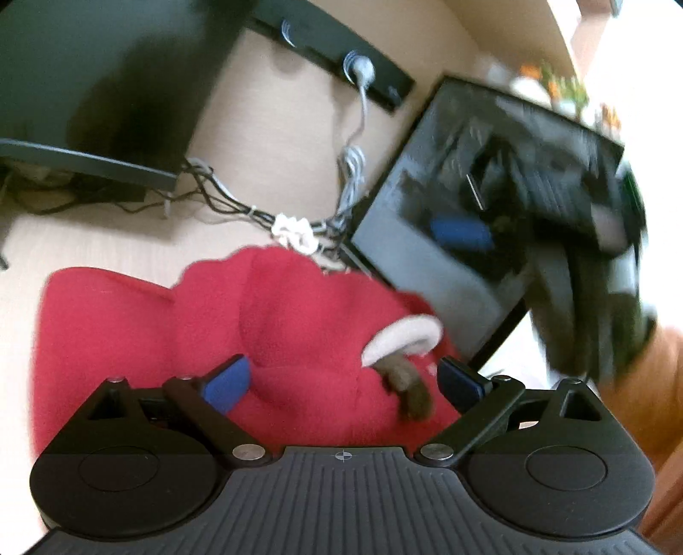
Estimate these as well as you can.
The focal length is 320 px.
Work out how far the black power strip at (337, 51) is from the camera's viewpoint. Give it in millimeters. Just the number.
415
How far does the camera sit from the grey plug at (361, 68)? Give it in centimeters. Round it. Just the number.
43
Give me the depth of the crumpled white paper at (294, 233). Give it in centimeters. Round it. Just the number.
51
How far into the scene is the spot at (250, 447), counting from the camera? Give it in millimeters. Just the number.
64
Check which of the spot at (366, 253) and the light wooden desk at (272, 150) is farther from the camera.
spot at (366, 253)
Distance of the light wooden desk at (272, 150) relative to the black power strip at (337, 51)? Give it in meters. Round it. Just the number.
0.21
